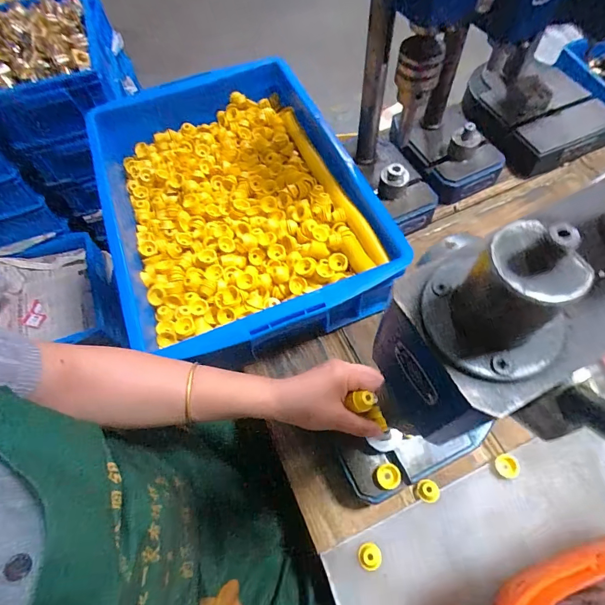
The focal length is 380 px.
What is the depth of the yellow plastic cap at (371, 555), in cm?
42.3
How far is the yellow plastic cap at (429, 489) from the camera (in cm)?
44.7
